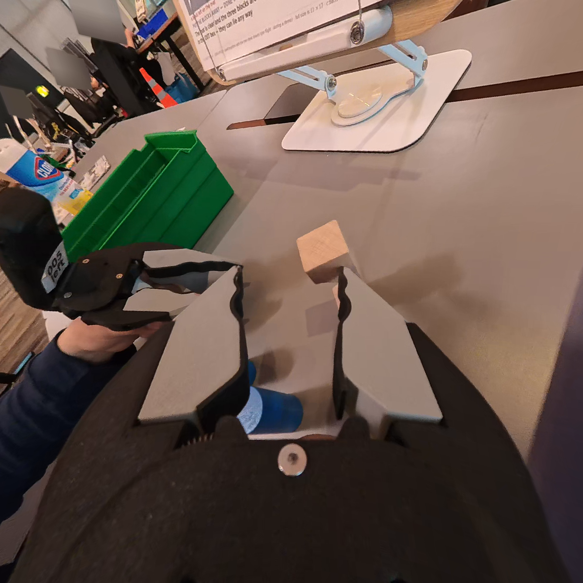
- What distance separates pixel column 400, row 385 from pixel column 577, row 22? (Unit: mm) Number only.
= 430
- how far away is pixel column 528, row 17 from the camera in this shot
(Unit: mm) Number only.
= 279
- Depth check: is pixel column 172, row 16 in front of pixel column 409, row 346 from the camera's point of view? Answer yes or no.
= no
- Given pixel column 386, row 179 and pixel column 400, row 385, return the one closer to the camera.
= pixel column 400, row 385
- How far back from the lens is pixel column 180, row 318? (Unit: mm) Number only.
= 93
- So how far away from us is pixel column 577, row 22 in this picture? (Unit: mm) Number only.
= 245
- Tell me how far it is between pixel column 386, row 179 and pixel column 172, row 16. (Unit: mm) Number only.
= 4874
